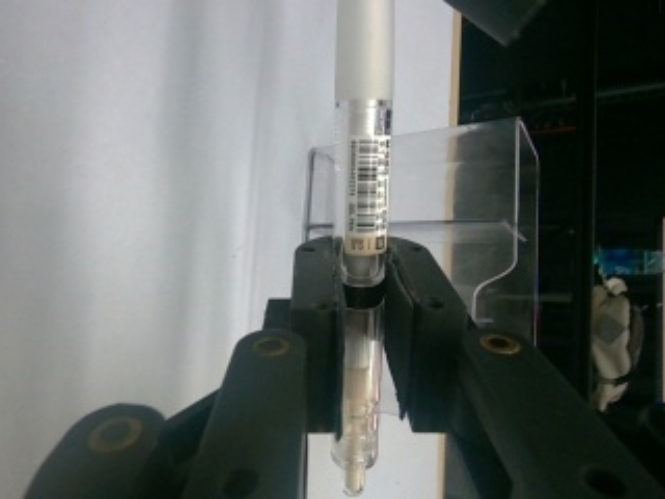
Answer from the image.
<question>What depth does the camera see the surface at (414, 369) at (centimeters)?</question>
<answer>Maybe 7.5 centimeters.</answer>
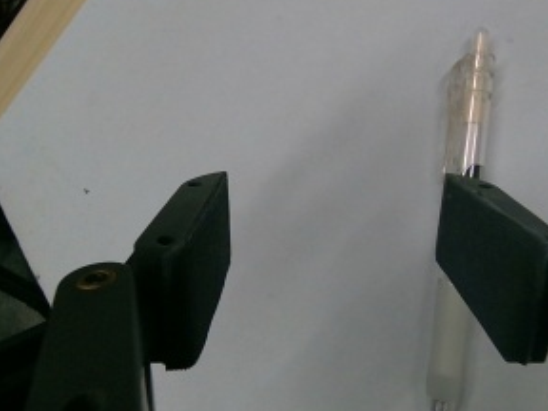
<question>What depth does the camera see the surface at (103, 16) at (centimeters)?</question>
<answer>Maybe 26.8 centimeters.</answer>
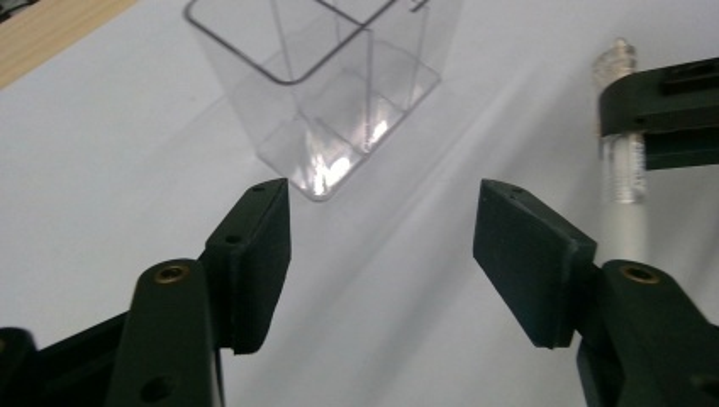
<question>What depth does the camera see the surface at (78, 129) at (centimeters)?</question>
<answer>Maybe 24.0 centimeters.</answer>
